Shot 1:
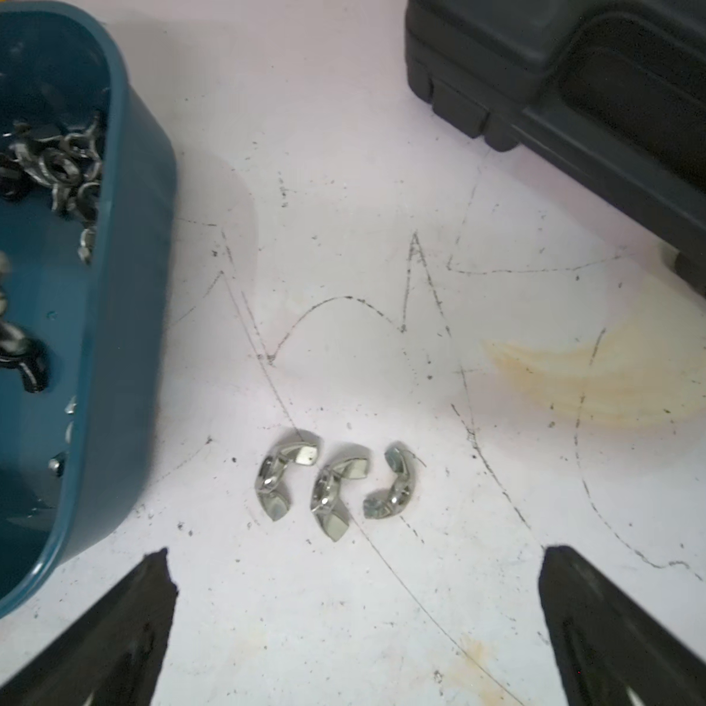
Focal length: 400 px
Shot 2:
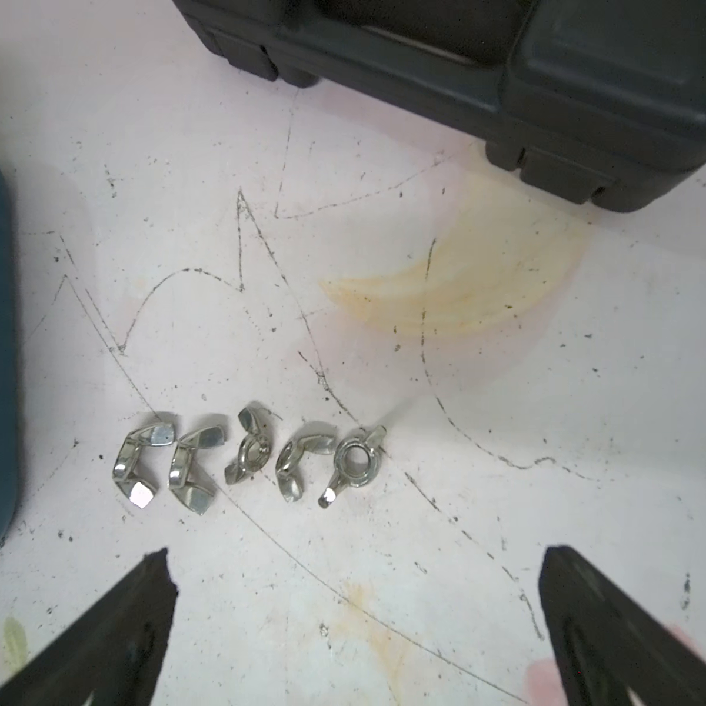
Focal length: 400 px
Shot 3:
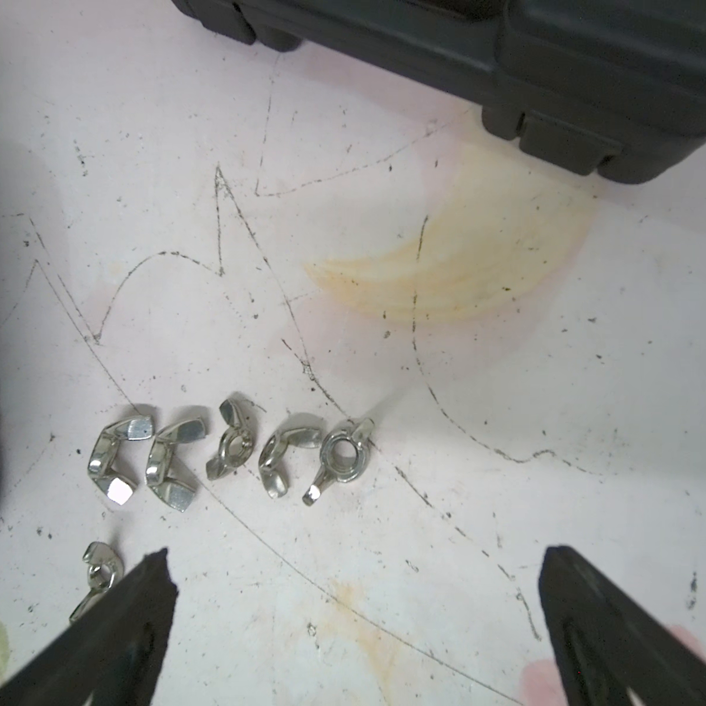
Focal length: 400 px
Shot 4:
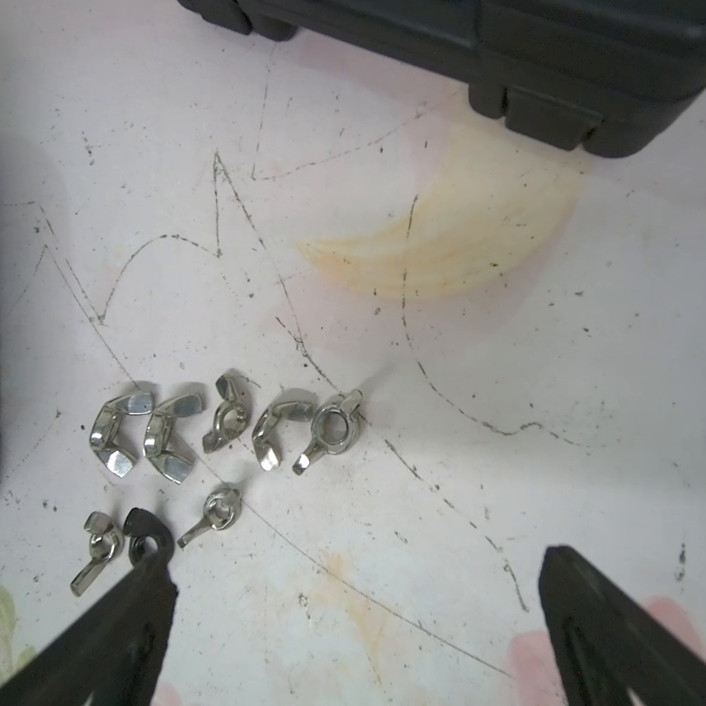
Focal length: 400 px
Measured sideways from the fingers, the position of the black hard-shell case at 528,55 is 5 centimeters to the right.
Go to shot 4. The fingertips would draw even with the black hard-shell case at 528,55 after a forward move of 9 centimeters.
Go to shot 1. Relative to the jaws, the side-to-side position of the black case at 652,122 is 13 centimeters to the right.
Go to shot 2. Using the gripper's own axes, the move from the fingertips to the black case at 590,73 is 7 centimeters to the right, 10 centimeters up and 8 centimeters forward.
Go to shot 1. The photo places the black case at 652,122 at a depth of 18 centimeters.
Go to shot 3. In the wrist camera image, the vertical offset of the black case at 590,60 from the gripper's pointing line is 10 centimeters up.
